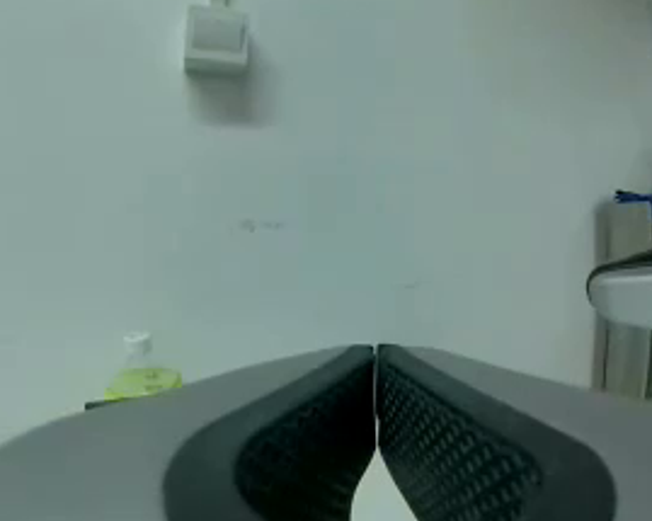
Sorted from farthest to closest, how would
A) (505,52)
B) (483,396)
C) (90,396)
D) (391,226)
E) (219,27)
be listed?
1. (505,52)
2. (391,226)
3. (90,396)
4. (219,27)
5. (483,396)

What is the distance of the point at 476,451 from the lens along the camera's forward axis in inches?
2.91

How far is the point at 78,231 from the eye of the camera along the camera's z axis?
18.29 inches

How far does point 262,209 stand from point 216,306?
15.9 centimetres

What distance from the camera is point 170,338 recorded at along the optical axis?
531 millimetres

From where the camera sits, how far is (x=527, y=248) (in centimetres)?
80.9

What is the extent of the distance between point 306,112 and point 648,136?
1.47 metres

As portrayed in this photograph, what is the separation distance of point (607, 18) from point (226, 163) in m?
1.47

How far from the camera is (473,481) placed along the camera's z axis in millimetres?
75

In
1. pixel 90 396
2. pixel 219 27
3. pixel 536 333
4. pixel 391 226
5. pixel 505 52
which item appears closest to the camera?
pixel 219 27

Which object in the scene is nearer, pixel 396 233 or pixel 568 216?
pixel 396 233

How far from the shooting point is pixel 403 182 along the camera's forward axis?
0.65 metres

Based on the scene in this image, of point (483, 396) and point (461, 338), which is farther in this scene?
point (461, 338)

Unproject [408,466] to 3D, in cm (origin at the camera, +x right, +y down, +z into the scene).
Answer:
(2.2, 6.0, 10.2)

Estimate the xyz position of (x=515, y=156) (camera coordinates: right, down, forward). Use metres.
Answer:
(0.443, -0.231, 0.761)

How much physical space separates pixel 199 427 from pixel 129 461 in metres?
0.02

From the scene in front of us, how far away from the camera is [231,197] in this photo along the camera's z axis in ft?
1.76

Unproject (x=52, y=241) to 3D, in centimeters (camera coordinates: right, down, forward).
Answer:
(-37.0, -0.9, 45.3)

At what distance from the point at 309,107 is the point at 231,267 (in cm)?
28.0

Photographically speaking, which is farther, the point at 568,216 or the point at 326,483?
the point at 568,216

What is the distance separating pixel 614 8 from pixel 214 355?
176.1cm

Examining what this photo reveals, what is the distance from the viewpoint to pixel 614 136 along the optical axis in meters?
0.97

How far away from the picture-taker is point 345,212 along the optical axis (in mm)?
611
